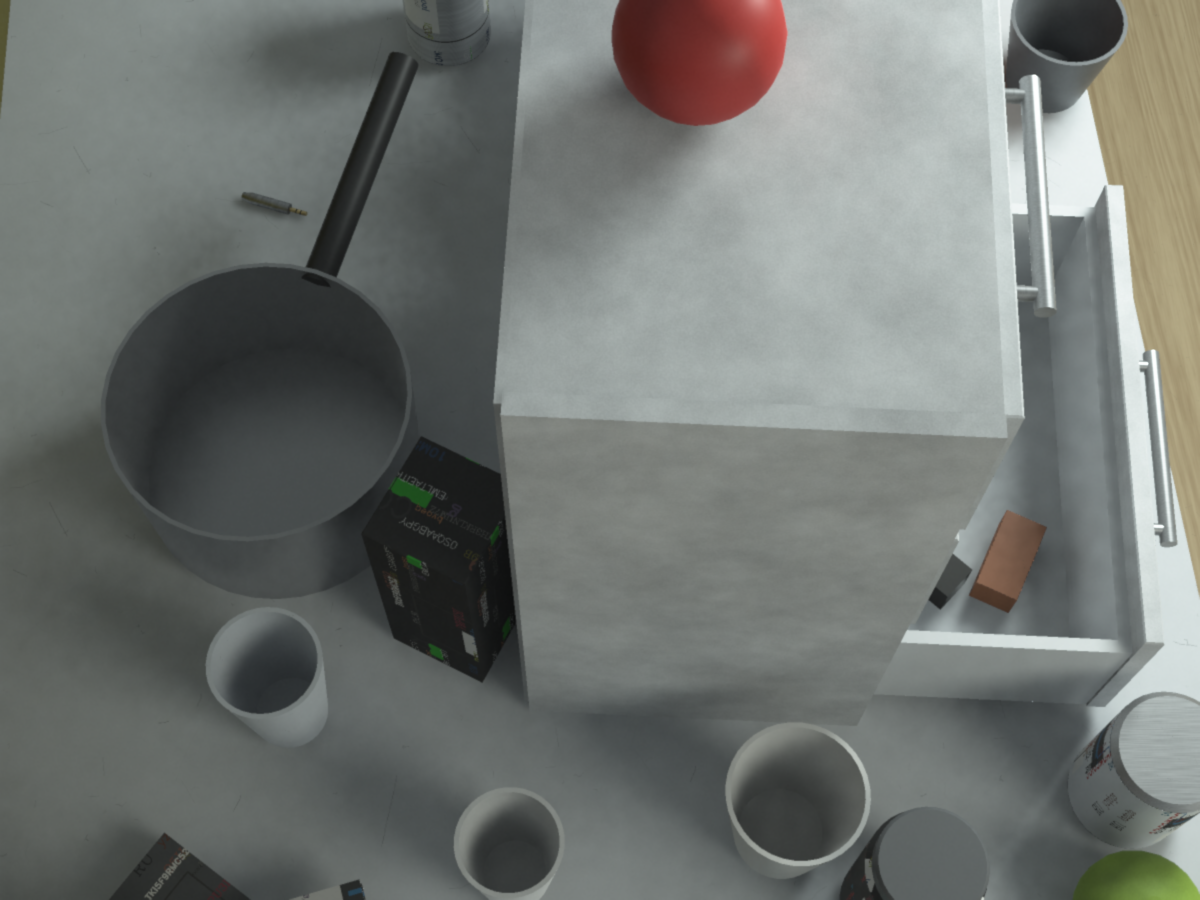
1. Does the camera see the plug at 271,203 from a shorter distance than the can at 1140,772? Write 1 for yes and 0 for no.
0
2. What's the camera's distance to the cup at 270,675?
1.157 m.
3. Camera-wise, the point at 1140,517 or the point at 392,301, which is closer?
The point at 1140,517.
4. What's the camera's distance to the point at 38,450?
1.241 m.
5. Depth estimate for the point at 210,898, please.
1.089 m.
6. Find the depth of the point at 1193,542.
1.932 m.
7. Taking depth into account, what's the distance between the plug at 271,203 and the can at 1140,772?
0.735 m.
